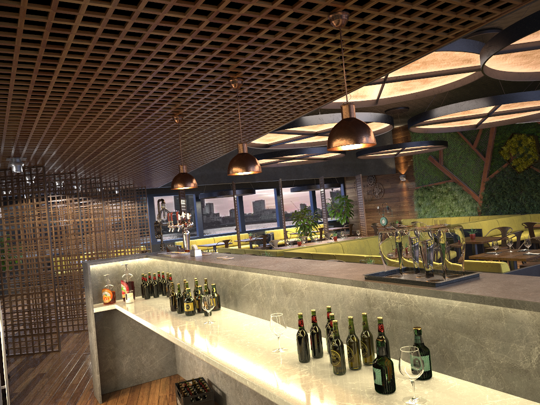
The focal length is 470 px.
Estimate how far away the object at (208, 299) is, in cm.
382.1
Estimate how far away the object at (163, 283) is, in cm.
503.1
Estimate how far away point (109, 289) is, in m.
4.791
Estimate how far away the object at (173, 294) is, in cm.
414.7
